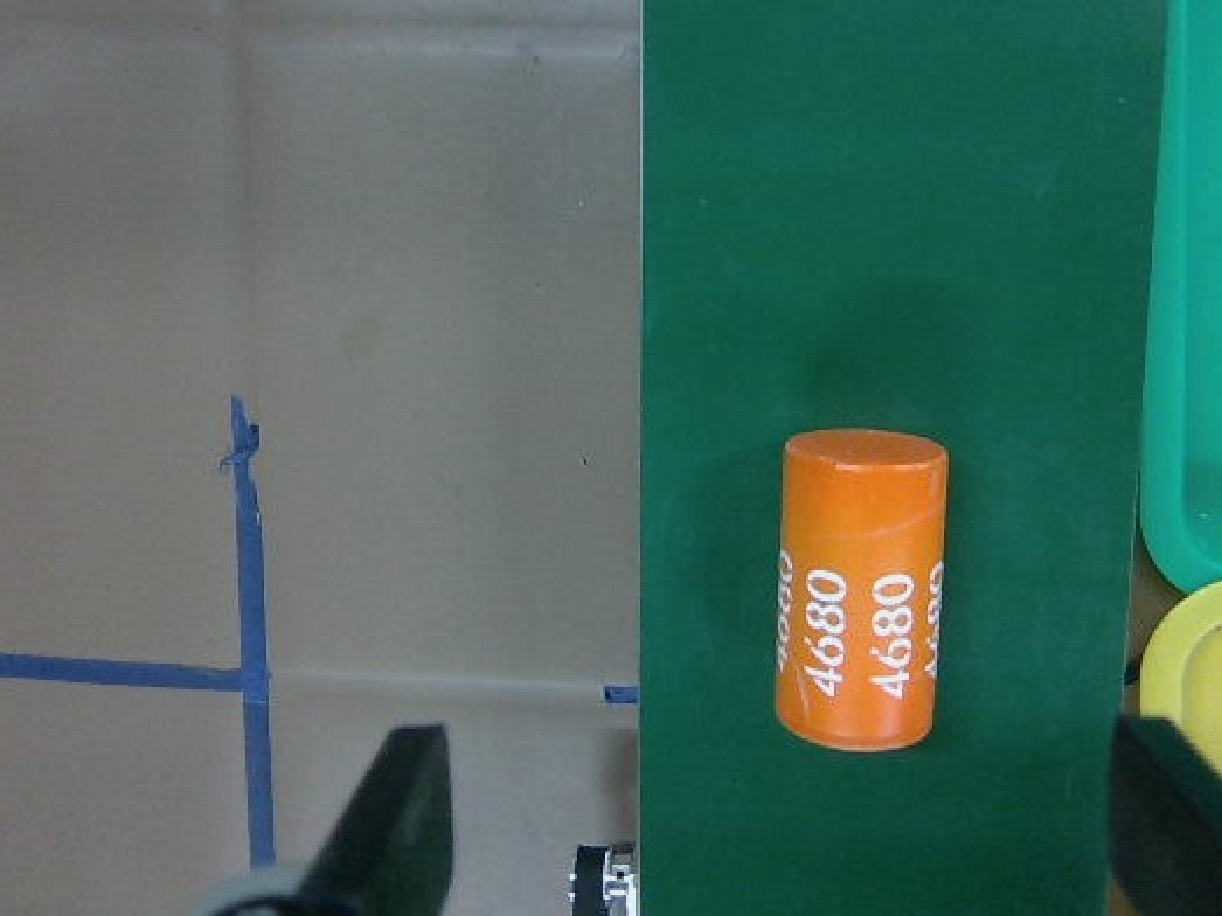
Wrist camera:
If the gripper fingers can only open to 3.7 in, is the orange cylinder narrow enough to fit between them? Return a boolean.
True

Horizontally speaking, does the orange cylinder need to move left or right to be in the middle of the image?
Left.

